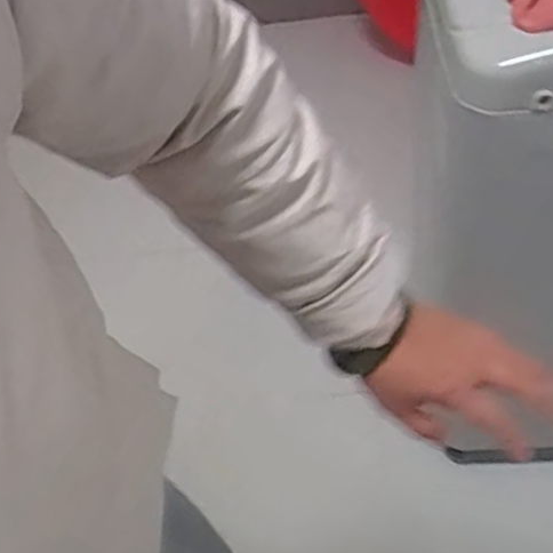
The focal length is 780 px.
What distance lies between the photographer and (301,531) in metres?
1.265

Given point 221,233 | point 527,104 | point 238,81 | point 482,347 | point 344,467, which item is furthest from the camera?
point 344,467

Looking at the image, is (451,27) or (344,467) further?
(344,467)

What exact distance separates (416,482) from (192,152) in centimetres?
98.4

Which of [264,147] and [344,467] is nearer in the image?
[264,147]

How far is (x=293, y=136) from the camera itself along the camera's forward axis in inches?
17.93

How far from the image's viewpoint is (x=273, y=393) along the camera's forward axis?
51.99 inches

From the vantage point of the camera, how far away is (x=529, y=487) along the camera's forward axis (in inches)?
49.69

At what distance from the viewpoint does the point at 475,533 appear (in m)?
1.247

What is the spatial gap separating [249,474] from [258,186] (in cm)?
93.0

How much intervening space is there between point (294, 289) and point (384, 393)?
10.8cm

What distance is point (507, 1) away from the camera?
0.721 metres

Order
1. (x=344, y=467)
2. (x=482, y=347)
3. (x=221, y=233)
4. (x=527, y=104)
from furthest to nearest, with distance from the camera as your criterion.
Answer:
(x=344, y=467) > (x=527, y=104) > (x=482, y=347) > (x=221, y=233)

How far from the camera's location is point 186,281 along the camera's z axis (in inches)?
52.70

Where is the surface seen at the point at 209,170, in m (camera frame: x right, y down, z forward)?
(-0.037, -0.059, 0.440)

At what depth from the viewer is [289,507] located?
4.201ft

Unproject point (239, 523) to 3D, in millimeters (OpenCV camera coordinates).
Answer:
(-59, 395, 1261)

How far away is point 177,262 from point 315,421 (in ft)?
1.167

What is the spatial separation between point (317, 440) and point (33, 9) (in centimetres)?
115.4

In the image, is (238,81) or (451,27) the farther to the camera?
(451,27)

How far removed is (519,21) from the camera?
0.704 meters

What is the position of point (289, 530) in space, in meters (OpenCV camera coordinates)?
(0.022, 0.408, 1.264)

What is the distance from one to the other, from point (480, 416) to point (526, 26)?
374 mm
